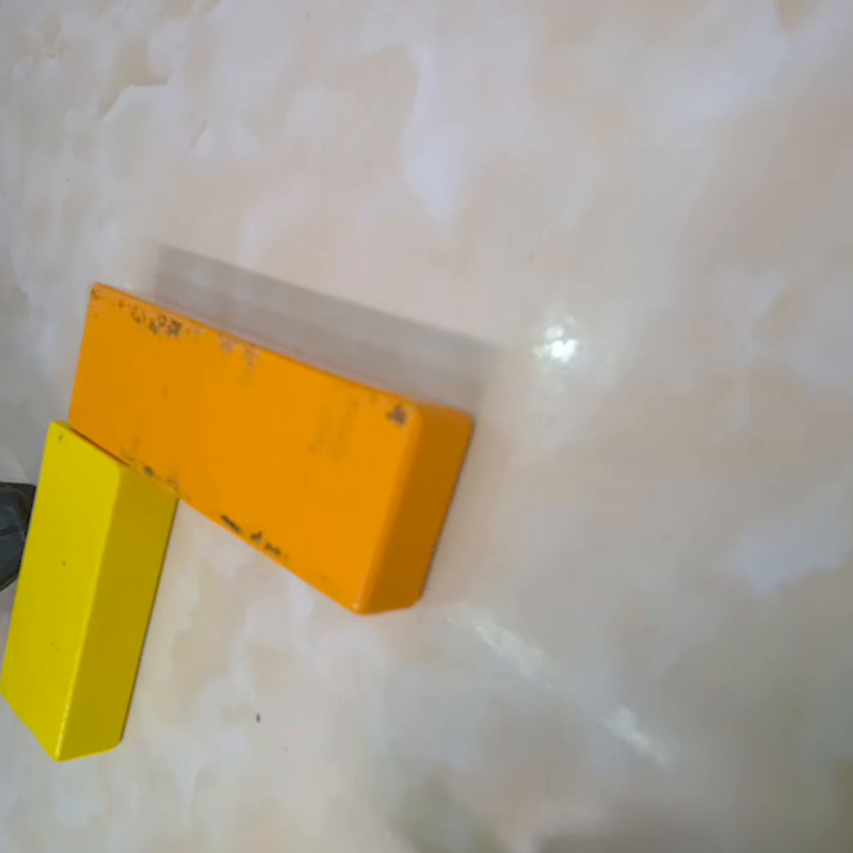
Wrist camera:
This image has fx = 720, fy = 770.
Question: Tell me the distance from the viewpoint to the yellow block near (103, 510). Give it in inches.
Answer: 5.4 in

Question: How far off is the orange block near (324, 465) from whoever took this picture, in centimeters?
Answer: 10.2 cm

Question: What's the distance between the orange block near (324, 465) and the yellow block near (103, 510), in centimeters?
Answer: 5.7 cm

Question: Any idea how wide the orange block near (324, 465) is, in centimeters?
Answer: 2.6 cm

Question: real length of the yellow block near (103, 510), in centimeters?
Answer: 5.9 cm

